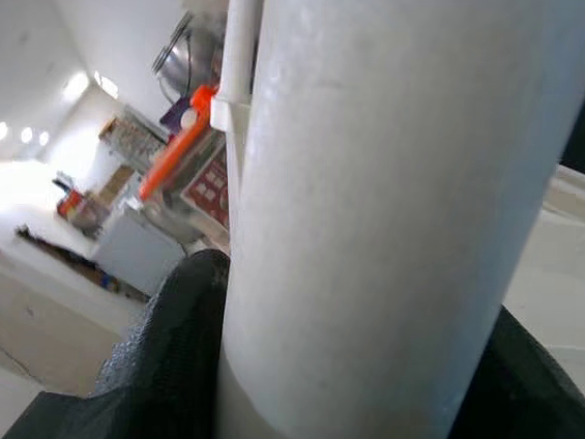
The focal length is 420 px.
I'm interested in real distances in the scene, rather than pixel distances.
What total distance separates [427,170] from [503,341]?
0.103 feet

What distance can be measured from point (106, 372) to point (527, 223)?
0.208 ft

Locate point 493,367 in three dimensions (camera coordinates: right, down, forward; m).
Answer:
(0.029, 0.021, 0.063)

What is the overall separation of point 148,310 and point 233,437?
24 mm

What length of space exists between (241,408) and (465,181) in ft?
0.142

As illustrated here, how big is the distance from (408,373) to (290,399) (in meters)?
0.016

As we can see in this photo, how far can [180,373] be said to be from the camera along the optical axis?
5.8 cm

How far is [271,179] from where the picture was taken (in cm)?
5.7

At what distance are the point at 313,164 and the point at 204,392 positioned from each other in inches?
1.43

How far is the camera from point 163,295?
7.1cm

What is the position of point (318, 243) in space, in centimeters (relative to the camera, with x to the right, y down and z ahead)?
(0.3, 0.3, 5.5)

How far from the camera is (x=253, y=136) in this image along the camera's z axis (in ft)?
0.197

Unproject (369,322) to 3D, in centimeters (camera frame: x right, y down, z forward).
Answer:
(1.0, 1.3, 5.4)

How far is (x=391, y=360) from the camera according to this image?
0.179ft

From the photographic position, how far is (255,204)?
58 millimetres

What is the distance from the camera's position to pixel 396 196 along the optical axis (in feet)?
0.178

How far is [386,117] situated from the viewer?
0.052m

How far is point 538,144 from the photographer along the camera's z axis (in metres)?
0.057
